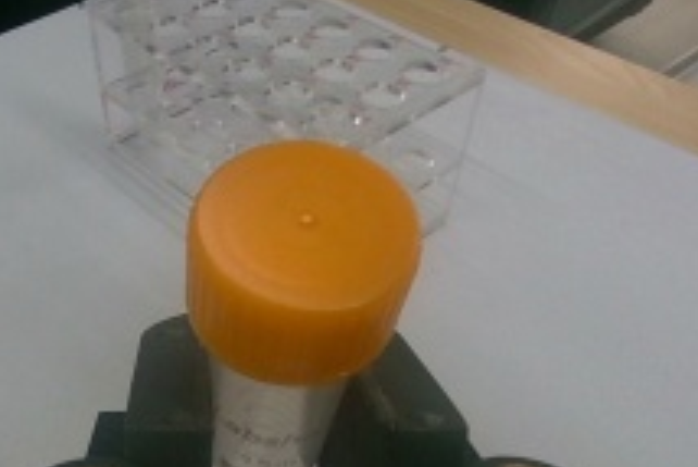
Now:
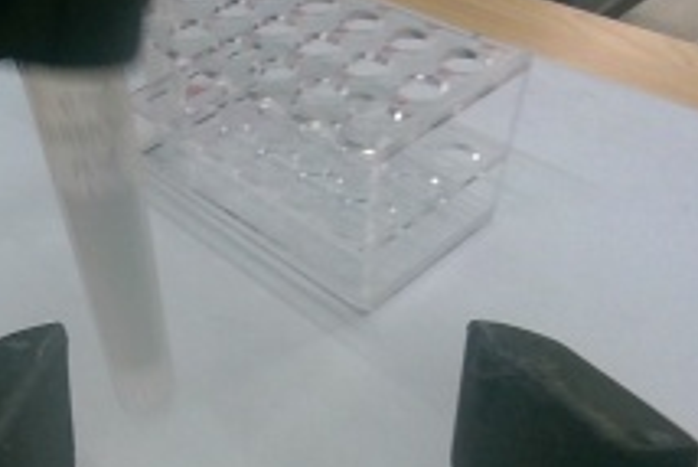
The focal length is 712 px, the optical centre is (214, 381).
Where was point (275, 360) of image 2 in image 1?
hidden
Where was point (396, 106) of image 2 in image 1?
[356, 111]
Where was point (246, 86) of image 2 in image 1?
[219, 84]
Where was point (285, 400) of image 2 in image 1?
hidden
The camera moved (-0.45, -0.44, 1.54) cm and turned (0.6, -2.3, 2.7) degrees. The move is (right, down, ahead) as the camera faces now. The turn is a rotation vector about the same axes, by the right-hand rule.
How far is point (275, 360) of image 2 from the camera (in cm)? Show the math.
Match in image 1: hidden, so can't triangulate
Depth by eye ≈ 26.3 cm
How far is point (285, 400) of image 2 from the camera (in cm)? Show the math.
Match in image 1: hidden, so can't triangulate
Depth by eye ≈ 25.1 cm
